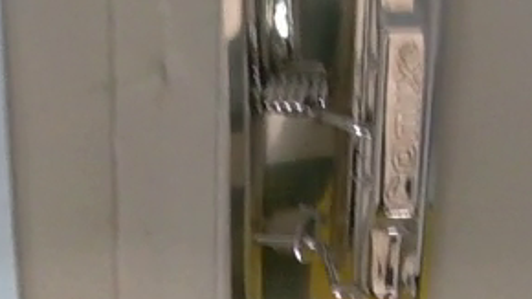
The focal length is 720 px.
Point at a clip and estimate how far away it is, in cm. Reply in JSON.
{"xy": [345, 169], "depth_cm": 12.4}
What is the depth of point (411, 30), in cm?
11.9
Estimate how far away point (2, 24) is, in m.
0.128
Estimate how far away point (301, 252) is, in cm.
12.8
